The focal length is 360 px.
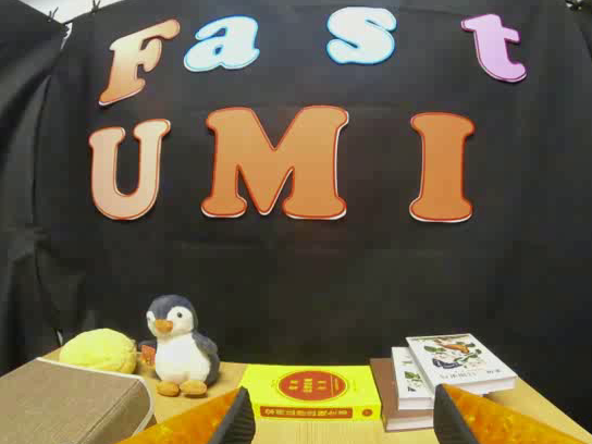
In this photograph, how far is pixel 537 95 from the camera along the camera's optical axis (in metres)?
0.781

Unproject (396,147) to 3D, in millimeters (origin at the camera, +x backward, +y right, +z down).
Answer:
(-846, 245, -216)

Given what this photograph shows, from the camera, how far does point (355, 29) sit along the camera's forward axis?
0.855 meters

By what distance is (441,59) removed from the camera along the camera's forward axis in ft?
2.700

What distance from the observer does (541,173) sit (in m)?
0.783

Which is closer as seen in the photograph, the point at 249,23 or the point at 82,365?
the point at 82,365

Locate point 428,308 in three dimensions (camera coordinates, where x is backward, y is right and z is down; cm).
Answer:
(-83.7, 33.3, 25.1)

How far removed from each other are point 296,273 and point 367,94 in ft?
1.831

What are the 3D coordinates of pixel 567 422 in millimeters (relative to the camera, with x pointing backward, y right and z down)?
(-379, 451, 390)

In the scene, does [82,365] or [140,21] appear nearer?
[82,365]

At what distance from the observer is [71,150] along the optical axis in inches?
40.28

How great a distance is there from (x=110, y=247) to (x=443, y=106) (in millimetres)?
1052

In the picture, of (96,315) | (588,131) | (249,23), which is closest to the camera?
(588,131)

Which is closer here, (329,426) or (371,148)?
(329,426)

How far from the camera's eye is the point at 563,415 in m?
0.406

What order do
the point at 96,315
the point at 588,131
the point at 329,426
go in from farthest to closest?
the point at 96,315
the point at 588,131
the point at 329,426

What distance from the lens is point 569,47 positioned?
733mm

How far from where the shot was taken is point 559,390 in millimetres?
732

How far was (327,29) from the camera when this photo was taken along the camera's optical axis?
0.868m

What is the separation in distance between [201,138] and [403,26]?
666 millimetres

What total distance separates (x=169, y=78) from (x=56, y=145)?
487 millimetres

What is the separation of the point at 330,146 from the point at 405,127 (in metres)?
0.197

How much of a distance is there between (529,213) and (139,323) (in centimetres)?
117.2
